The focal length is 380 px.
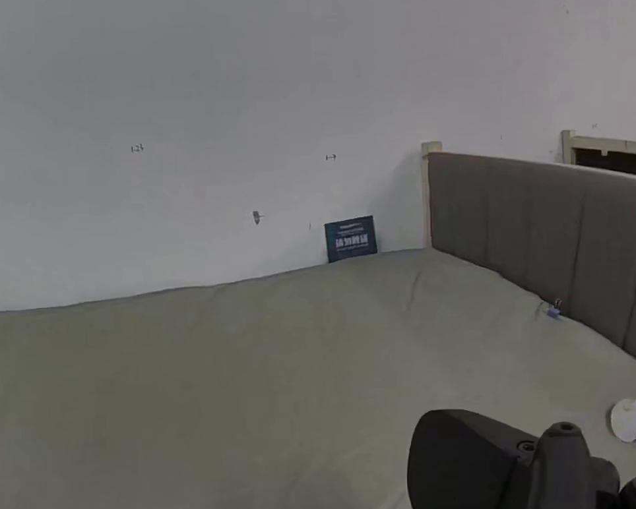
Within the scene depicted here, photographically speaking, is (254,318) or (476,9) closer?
(254,318)

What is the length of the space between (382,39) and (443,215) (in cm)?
61.0

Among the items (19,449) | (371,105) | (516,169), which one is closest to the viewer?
(19,449)

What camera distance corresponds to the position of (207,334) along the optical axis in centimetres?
83.0

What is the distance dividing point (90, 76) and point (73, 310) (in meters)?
0.75

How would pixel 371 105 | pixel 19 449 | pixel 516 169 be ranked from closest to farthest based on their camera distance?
pixel 19 449 < pixel 516 169 < pixel 371 105

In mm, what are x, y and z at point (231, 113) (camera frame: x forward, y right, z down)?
(1075, -250, -433)

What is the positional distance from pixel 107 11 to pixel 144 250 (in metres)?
0.80

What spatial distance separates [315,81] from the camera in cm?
112.0

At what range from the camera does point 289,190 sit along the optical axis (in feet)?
3.92

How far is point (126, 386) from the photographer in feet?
2.05

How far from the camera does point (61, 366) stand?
2.207ft

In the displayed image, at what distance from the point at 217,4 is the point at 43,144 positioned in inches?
28.41

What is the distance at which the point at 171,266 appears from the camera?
3.757 ft

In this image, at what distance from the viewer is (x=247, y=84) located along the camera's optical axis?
41.84 inches

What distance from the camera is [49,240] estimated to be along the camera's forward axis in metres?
1.00

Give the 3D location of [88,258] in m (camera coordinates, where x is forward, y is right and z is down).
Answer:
(1.057, -0.737, 0.020)

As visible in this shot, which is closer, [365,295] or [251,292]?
[365,295]

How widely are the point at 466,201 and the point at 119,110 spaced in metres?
1.06

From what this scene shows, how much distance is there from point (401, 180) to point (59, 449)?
48.40 inches

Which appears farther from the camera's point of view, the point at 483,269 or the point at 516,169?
the point at 483,269

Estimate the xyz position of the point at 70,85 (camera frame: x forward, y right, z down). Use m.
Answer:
(0.893, -0.734, -0.531)

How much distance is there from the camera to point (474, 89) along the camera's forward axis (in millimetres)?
1281
